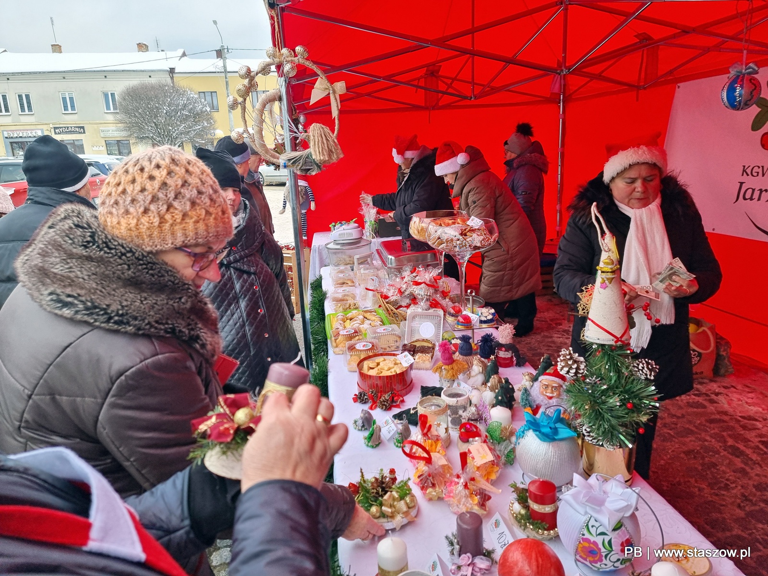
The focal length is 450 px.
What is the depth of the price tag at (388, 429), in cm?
165.6
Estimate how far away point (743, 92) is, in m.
2.992
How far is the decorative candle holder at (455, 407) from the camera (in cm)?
172.2
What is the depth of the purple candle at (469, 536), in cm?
109.9
